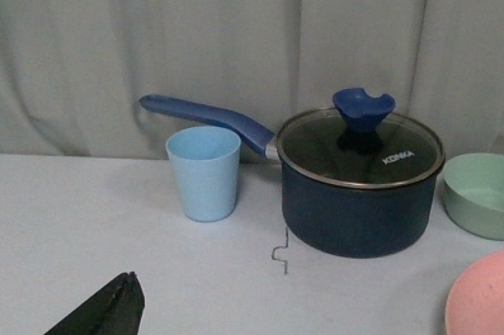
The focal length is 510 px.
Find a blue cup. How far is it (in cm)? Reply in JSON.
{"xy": [211, 179], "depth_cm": 51.5}
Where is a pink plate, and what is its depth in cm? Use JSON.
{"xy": [499, 312], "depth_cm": 43.0}
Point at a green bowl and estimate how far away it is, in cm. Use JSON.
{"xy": [499, 196], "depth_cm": 60.2}
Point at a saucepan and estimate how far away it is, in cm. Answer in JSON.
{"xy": [384, 154], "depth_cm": 49.5}
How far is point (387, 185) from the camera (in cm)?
45.5
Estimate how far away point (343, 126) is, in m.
0.539
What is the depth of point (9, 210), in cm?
56.9
